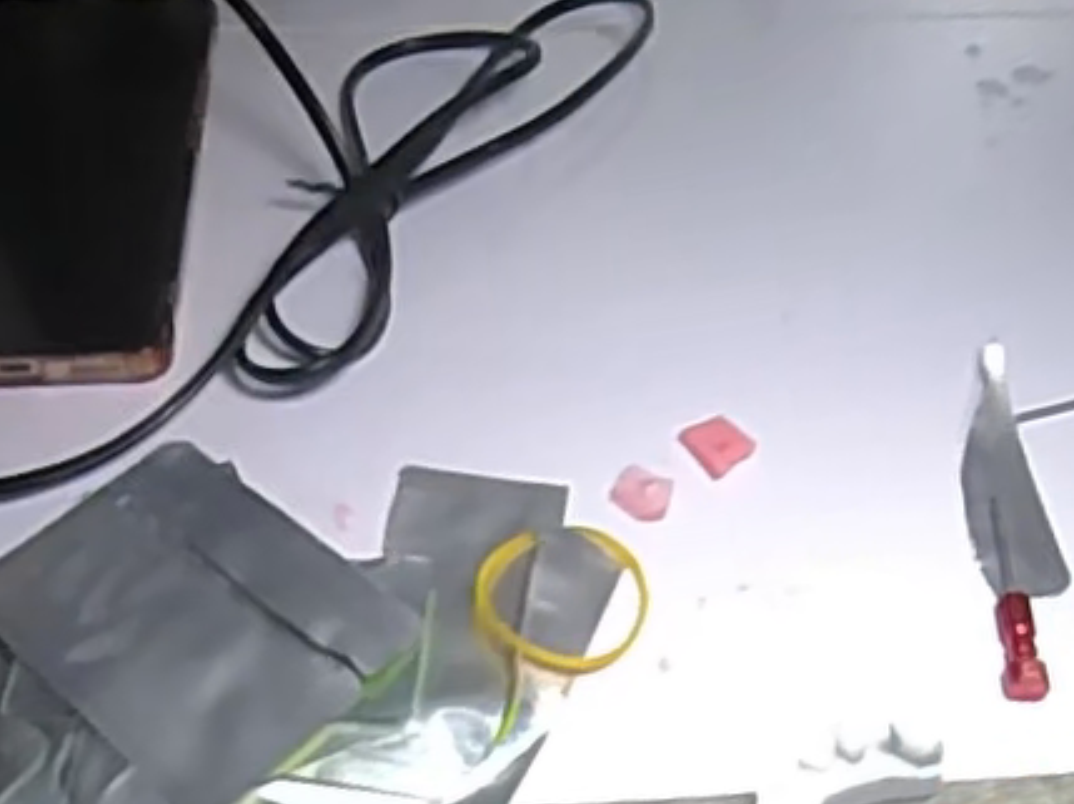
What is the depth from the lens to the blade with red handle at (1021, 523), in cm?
35.9
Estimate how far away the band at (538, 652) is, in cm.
34.1
